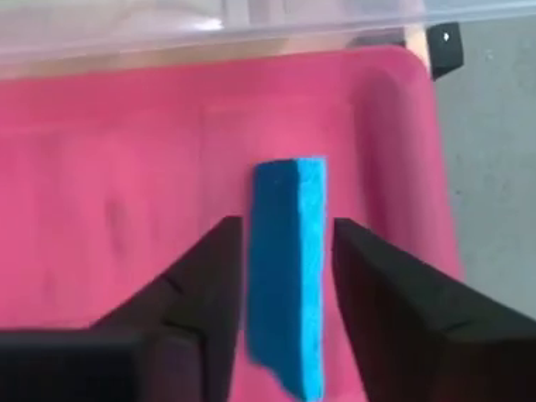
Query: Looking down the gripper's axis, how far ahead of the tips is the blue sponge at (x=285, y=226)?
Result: 83 mm or so.
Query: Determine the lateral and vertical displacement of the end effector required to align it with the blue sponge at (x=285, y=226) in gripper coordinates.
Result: It's 8 mm right and 45 mm down in the gripper's frame.
